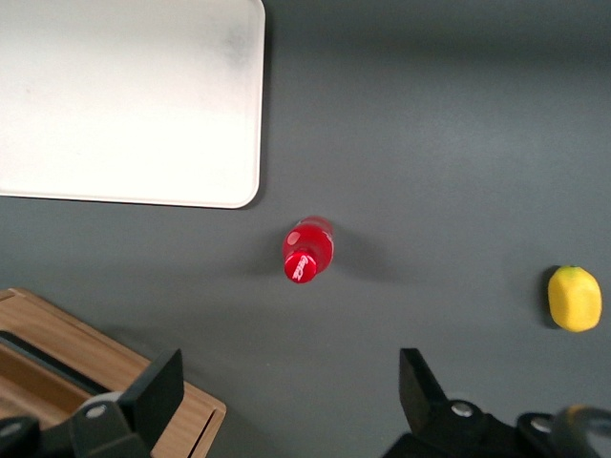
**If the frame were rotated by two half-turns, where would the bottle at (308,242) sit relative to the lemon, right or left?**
Left

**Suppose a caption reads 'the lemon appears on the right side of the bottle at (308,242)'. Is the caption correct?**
Yes

